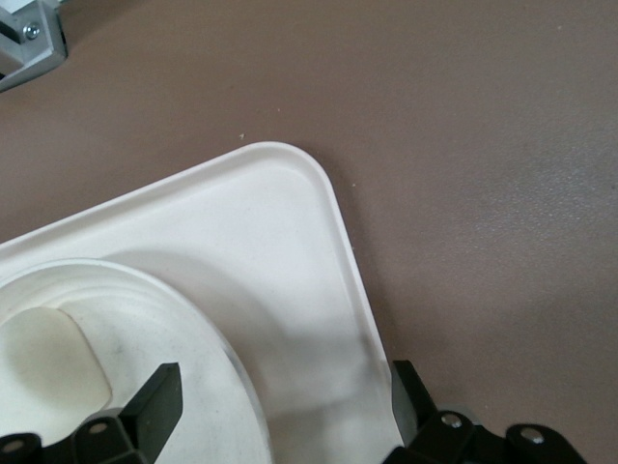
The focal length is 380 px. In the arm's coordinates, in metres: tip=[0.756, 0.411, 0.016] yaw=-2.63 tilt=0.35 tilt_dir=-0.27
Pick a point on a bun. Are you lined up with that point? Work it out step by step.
Bun: at (48, 359)
Where the gripper would land: (294, 364)
Offset right in the picture ≈ -0.108 m
Offset up in the picture ≈ 0.004 m
Picture right, in the arm's axes = (cos(yaw), sin(yaw)) = (cos(-2.63), sin(-2.63)) = (-0.872, -0.490)
Picture up, in the arm's axes = (-sin(yaw), cos(yaw)) = (0.490, -0.872)
Move = offset right × picture right + offset up × picture up = -0.108 × (-0.872, -0.490) + 0.004 × (0.490, -0.872) = (0.096, 0.049) m
Target = tip + move = (0.756, 0.411) + (0.096, 0.049) = (0.852, 0.460) m
Length of the move = √(0.096² + 0.049²) = 0.108 m
Lined up (within 0.02 m)? 0.108 ≥ 0.02, so no
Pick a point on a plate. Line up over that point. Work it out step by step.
Plate: at (174, 301)
Where the gripper would land: (294, 364)
Offset right in the picture ≈ -0.050 m
Offset up in the picture ≈ 0.031 m
Picture right, in the arm's axes = (cos(yaw), sin(yaw)) = (cos(-2.63), sin(-2.63)) = (-0.872, -0.490)
Picture up, in the arm's axes = (-sin(yaw), cos(yaw)) = (0.490, -0.872)
Move = offset right × picture right + offset up × picture up = -0.050 × (-0.872, -0.490) + 0.031 × (0.490, -0.872) = (0.059, -0.003) m
Target = tip + move = (0.756, 0.411) + (0.059, -0.003) = (0.815, 0.408) m
Length of the move = √(0.059² + (-0.003)²) = 0.059 m
Lined up to begin with (within 0.02 m)? 0.059 ≥ 0.02, so no
